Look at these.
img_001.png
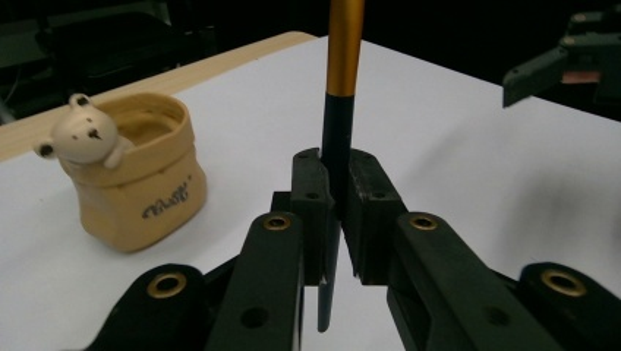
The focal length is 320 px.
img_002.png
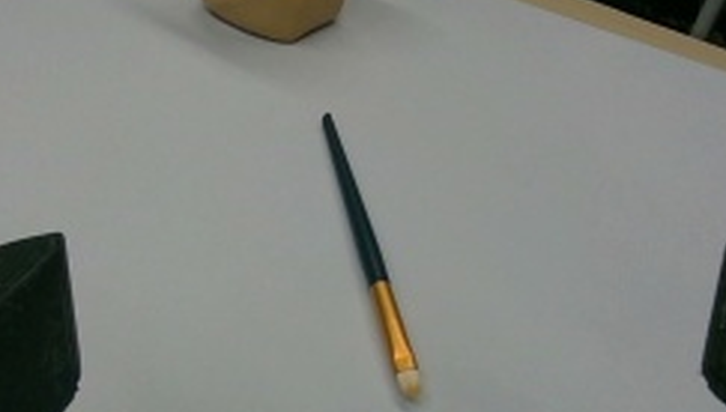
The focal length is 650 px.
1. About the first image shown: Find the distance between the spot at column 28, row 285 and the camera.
Approx. 0.192 m.
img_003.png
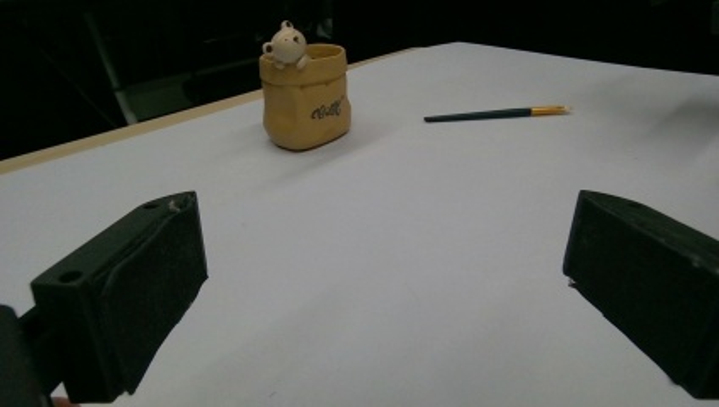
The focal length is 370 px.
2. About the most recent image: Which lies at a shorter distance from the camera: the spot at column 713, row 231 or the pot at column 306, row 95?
The spot at column 713, row 231.
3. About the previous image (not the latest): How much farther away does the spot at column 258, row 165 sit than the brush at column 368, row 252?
Approx. 0.041 m.
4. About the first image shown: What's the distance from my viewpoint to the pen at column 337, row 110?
Approx. 0.090 m.
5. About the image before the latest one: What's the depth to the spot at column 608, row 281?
Approx. 0.243 m.
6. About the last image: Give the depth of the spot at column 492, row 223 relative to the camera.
Approx. 0.240 m.
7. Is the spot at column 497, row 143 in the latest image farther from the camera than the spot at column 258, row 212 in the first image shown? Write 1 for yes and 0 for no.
1
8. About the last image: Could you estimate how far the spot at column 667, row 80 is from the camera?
Approx. 0.452 m.
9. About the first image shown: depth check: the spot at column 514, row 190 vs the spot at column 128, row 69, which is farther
The spot at column 128, row 69.
